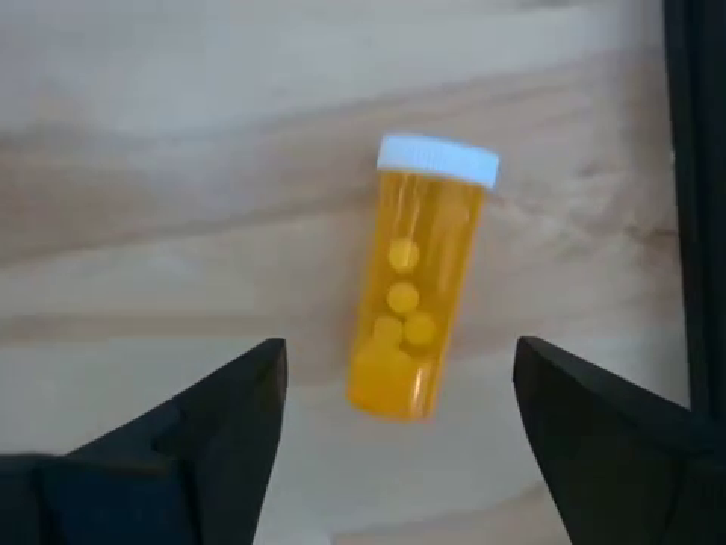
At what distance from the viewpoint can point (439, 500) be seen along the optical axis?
0.130 metres

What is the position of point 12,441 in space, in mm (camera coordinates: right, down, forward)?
(-85, 41, 117)

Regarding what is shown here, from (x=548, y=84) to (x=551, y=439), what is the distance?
8.4 cm

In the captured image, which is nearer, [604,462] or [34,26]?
[604,462]

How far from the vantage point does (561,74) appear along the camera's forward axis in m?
0.121

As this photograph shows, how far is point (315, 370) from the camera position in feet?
0.403

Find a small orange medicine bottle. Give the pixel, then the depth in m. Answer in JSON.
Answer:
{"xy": [410, 295], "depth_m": 0.116}

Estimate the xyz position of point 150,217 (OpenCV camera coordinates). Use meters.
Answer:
(-0.050, -0.013, 0.115)

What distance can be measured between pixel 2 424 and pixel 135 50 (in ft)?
0.309

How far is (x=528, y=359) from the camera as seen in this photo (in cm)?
9.9

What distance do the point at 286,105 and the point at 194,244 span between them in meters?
0.040

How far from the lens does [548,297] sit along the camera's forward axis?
128 mm

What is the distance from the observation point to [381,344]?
117 mm

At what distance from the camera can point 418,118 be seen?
0.390ft

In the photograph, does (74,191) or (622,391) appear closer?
(622,391)

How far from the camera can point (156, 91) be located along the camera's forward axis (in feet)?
0.366

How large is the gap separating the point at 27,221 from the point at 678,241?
163mm

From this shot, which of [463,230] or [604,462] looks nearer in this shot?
[604,462]
